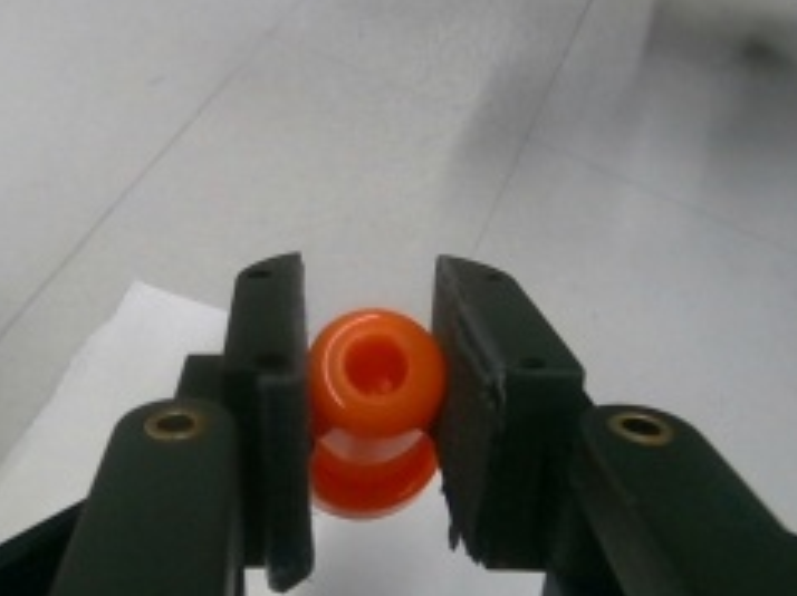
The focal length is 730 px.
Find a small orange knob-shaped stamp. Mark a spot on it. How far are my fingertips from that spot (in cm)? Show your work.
Where the fingertips would meet: pixel (350, 357), depth ~ 10.8 cm
Small orange knob-shaped stamp: pixel (373, 356), depth ~ 10.1 cm
Ahead = object depth - fingertip depth = 10.1 - 10.8 = -0.7 cm
Right of the fingertips ~ 0.3 cm
Down from the fingertips ~ 0.0 cm
Distance = sqrt(ahead**2 + right**2 + down**2) = sqrt((-0.7)**2 + 0.3**2 + 0.0**2) = 0.8 cm
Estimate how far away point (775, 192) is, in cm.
23.5
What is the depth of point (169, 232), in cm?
19.1
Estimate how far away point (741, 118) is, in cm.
25.4
